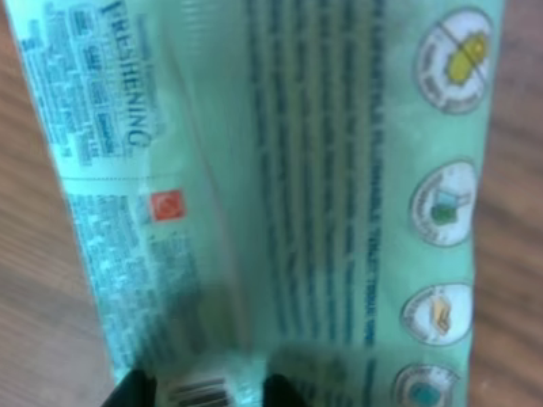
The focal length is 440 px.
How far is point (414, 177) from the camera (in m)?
0.092
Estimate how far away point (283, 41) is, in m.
0.086
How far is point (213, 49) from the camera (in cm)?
8.8
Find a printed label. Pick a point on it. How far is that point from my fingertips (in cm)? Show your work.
Where the fingertips would meet: at (217, 395), depth ~ 9.5 cm
Printed label: at (444, 197), depth ~ 9.2 cm
Forward = object depth - fingertip depth = 9.2 - 9.5 = -0.3 cm
Right of the fingertips ~ 4.8 cm
Down from the fingertips ~ -4.3 cm
Total distance = sqrt(forward**2 + right**2 + down**2) = sqrt((-0.3)**2 + 4.8**2 + (-4.3)**2) = 6.5 cm
